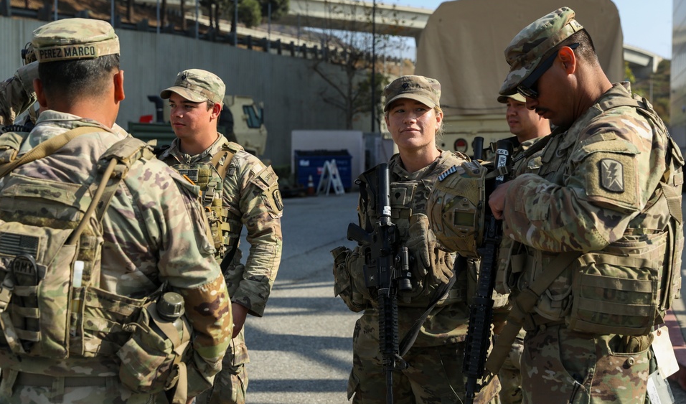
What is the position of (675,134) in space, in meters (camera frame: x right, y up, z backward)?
(18.10, 3.67, -41.04)

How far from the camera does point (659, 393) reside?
8.50 feet

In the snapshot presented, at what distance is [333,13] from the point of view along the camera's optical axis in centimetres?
4042

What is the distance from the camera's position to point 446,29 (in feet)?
31.3

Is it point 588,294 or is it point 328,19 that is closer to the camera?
point 588,294

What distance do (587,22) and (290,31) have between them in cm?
3667

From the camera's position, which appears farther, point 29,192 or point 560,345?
point 560,345

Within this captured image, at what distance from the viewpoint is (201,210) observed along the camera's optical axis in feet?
7.61

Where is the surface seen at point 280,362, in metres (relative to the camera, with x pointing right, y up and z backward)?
(-0.48, -1.24, -5.82)

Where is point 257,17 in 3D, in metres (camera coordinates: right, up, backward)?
(-3.83, 8.25, -33.69)

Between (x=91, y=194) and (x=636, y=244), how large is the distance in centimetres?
169

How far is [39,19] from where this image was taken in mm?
21250

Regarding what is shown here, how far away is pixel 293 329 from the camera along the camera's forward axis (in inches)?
268

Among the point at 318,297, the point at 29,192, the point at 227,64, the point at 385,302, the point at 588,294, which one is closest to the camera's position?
the point at 29,192

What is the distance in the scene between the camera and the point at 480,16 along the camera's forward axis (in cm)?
932

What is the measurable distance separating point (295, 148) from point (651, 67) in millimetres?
45821

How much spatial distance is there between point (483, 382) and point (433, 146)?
1.16m

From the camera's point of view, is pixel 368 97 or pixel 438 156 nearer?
pixel 438 156

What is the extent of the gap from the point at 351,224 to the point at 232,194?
0.61 meters

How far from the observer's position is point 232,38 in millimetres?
29519

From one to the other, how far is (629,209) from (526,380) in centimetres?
72

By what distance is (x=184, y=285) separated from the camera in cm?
221

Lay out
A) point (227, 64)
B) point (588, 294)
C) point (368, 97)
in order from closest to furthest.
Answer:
point (588, 294) < point (227, 64) < point (368, 97)
